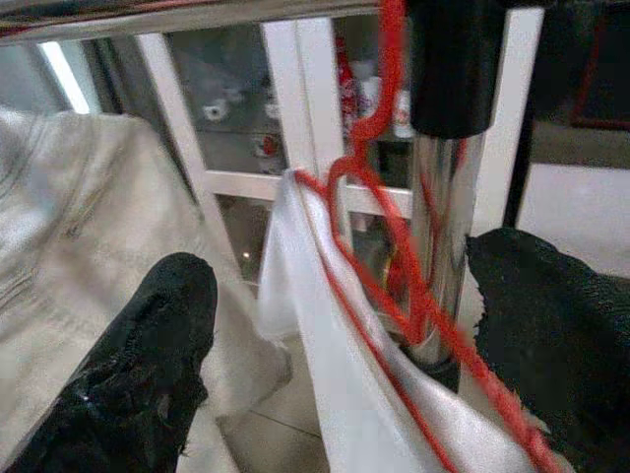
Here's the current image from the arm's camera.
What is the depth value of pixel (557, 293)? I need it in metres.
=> It's roughly 0.071 metres from the lens.
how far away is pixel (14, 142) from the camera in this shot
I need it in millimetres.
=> It's 296 millimetres away.
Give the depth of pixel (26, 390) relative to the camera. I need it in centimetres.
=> Its depth is about 27.4 centimetres.
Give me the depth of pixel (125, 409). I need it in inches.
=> Its depth is about 2.3 inches.
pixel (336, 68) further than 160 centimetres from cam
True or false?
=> false
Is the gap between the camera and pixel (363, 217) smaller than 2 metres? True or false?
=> true
